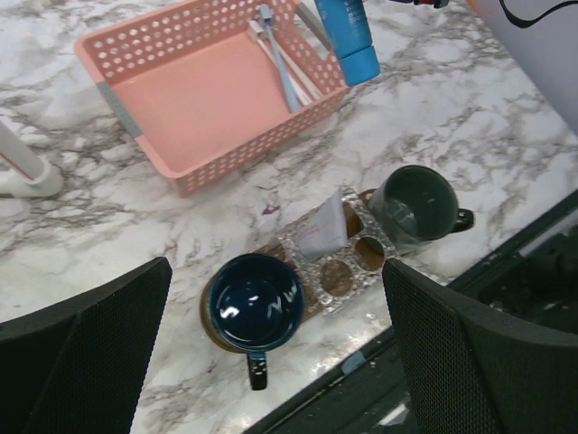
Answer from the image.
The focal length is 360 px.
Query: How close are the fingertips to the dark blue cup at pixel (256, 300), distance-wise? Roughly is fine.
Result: 26 cm away.
